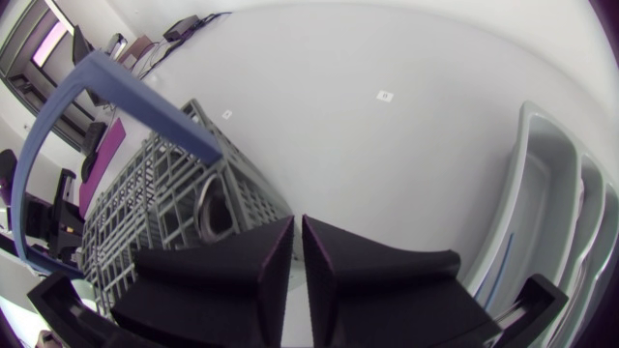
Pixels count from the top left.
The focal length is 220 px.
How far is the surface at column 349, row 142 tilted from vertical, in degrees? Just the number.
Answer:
90
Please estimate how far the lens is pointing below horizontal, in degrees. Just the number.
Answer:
59
